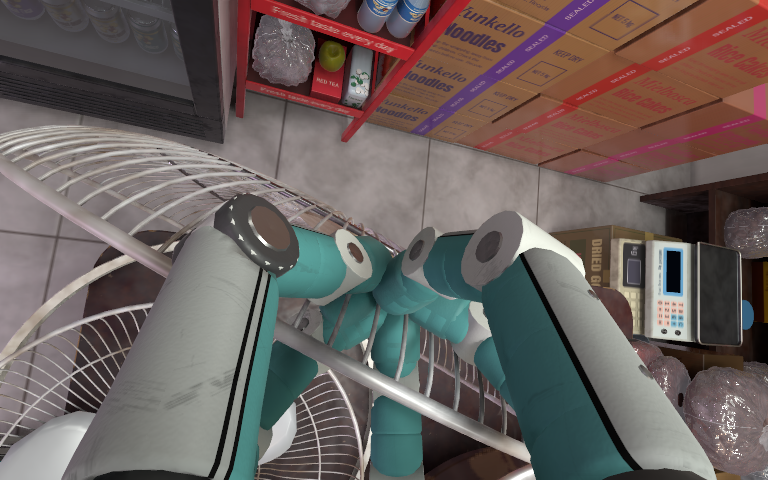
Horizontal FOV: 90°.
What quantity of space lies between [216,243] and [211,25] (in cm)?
70.3

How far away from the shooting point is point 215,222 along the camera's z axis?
0.07 metres

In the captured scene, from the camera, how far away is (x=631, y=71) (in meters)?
0.99

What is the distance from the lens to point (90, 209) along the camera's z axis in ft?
3.62

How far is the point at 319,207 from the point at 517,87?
1111mm

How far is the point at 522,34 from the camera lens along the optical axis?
884 mm

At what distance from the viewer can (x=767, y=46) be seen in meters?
0.85

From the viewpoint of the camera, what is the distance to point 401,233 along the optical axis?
145.5cm

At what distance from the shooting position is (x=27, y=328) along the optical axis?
411 millimetres

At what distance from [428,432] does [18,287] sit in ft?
3.78

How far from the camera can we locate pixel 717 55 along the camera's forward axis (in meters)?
0.89

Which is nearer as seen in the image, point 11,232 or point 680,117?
point 11,232

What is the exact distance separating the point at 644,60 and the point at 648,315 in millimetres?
821

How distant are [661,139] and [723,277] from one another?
1.717 feet

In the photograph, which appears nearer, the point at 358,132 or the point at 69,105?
the point at 69,105

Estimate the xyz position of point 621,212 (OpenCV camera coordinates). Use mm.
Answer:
(1173, -136, 1898)

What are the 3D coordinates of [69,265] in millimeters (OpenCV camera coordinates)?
(-880, 71, 1076)

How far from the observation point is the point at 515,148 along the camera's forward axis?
5.126 ft

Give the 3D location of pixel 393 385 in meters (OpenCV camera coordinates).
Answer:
(0.003, 0.042, 0.111)

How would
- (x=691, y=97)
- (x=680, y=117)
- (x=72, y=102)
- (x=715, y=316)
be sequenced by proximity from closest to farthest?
(x=72, y=102)
(x=691, y=97)
(x=680, y=117)
(x=715, y=316)

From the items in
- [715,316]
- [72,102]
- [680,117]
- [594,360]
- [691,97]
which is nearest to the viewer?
[594,360]

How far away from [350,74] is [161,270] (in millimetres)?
1081

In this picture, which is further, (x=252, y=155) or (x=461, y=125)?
(x=461, y=125)
